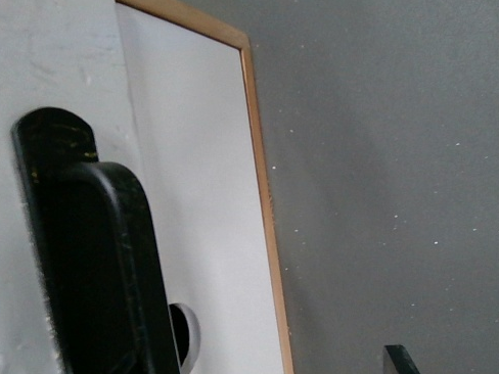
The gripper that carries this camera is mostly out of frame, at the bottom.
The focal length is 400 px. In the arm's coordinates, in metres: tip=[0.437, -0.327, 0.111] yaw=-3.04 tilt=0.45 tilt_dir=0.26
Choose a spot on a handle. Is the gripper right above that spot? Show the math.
Handle: at (97, 300)
Spot straight below the gripper: (356, 287)
Offset right in the picture ≈ -0.049 m
Offset up in the picture ≈ 0.038 m (measured in the arm's xy plane; from this camera angle, the point appears below the landing spot)
Picture right, in the arm's axes = (cos(yaw), sin(yaw)) = (cos(-3.04), sin(-3.04)) = (-0.995, -0.101)
Picture up, in the arm's axes = (-sin(yaw), cos(yaw)) = (0.101, -0.995)
Move = offset right × picture right + offset up × picture up = -0.049 × (-0.995, -0.101) + 0.038 × (0.101, -0.995) = (0.053, -0.033) m
Goal = tip + move = (0.437, -0.327) + (0.053, -0.033) = (0.490, -0.360) m
Length of the move = √(0.053² + (-0.033)²) = 0.062 m
Lined up (within 0.02 m)? 0.062 ≥ 0.02, so no
